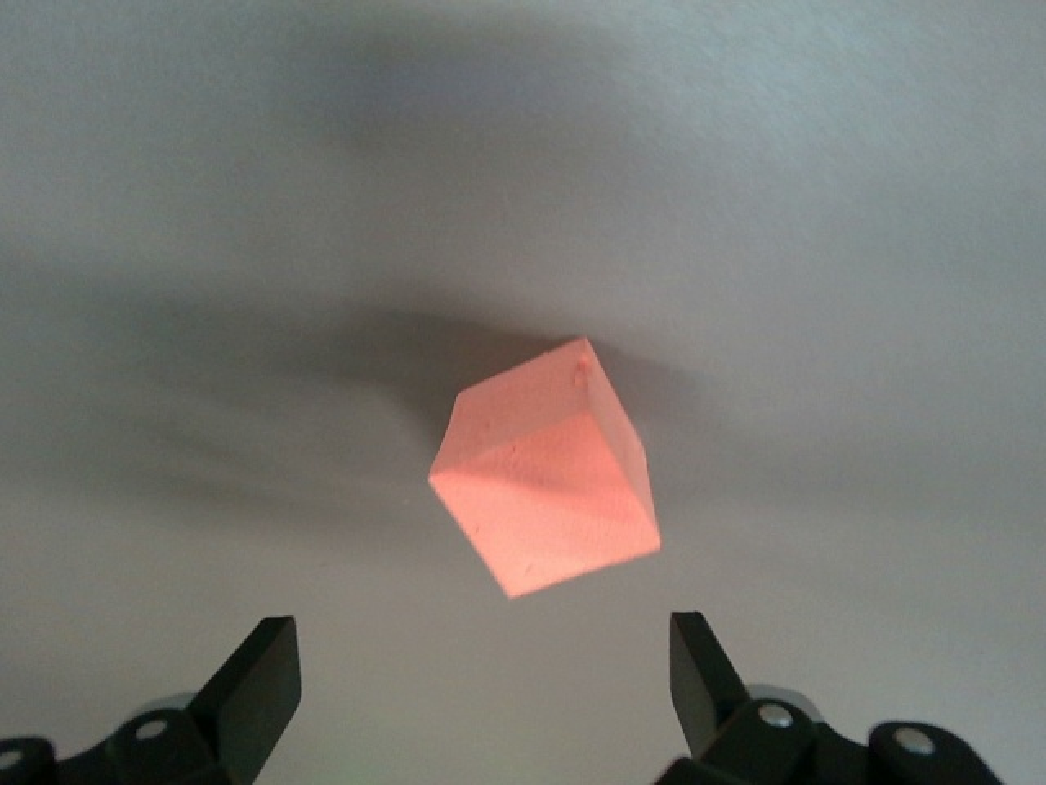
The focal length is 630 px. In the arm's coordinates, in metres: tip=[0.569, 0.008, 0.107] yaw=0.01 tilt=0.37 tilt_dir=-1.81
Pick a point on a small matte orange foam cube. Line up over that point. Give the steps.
Small matte orange foam cube: at (540, 470)
Where the gripper would land: (507, 499)
Gap right in the image ≈ 0.011 m
Gap up in the image ≈ 0.012 m
Image right, in the arm's axes = (cos(yaw), sin(yaw)) = (cos(0.01), sin(0.01)) = (1.000, 0.010)
Image up, in the arm's axes = (-sin(yaw), cos(yaw)) = (-0.010, 1.000)
Move = gap right · image right + gap up · image up = 0.011 · (1.000, 0.010) + 0.012 · (-0.010, 1.000) = (0.011, 0.012) m
New position = tip + move = (0.569, 0.008) + (0.011, 0.012) = (0.580, 0.020) m
Length of the move = √(0.011² + 0.012²) = 0.016 m
Already lined up (within 0.02 m)? 0.016 < 0.02, so yes
